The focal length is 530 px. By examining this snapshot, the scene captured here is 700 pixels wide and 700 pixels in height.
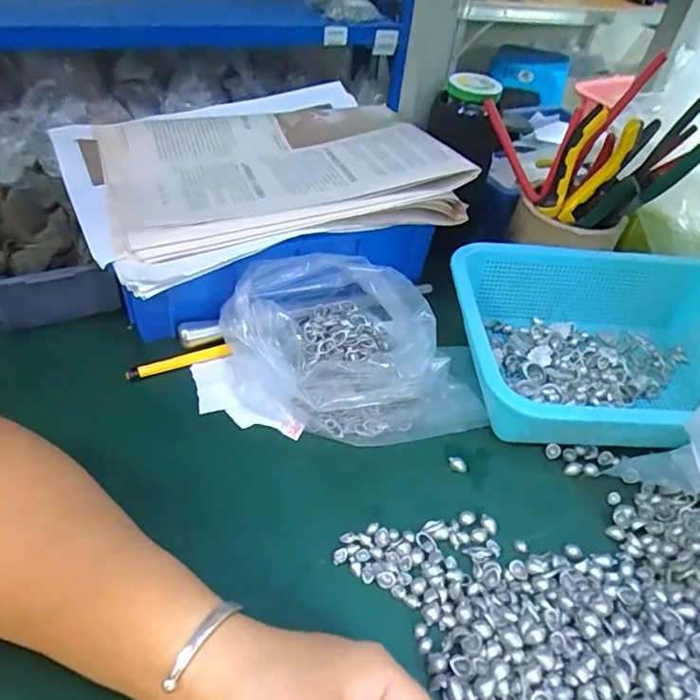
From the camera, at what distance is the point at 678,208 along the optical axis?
48.9cm

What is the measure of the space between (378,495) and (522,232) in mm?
282

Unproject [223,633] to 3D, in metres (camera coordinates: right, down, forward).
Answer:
(-0.054, 0.120, 0.227)

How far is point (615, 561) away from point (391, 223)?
0.29 m

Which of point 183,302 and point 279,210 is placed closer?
point 279,210

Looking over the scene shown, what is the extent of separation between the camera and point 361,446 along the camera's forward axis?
396 mm

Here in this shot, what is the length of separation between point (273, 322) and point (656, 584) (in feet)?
1.02

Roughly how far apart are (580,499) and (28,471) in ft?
1.15

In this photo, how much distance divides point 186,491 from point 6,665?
0.12 metres

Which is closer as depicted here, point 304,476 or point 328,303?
point 304,476

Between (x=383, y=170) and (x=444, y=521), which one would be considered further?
(x=383, y=170)

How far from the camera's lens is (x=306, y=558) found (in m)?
0.33

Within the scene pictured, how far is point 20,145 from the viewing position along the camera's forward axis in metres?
2.18

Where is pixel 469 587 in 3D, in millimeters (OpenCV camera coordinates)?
(72, 144, 323)

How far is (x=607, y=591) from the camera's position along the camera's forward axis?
1.074ft

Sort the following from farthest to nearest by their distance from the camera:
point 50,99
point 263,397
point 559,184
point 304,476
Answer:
point 50,99
point 559,184
point 263,397
point 304,476

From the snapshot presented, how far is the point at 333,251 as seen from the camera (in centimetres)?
43.8

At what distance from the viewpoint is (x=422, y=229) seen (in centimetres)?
46.4

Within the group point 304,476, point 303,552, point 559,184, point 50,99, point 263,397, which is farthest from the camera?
point 50,99

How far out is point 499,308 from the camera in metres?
0.49

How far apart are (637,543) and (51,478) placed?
1.185 feet

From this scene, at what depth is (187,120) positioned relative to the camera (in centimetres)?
50.8

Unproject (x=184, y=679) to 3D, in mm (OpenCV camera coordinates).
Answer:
(-67, 134, 216)
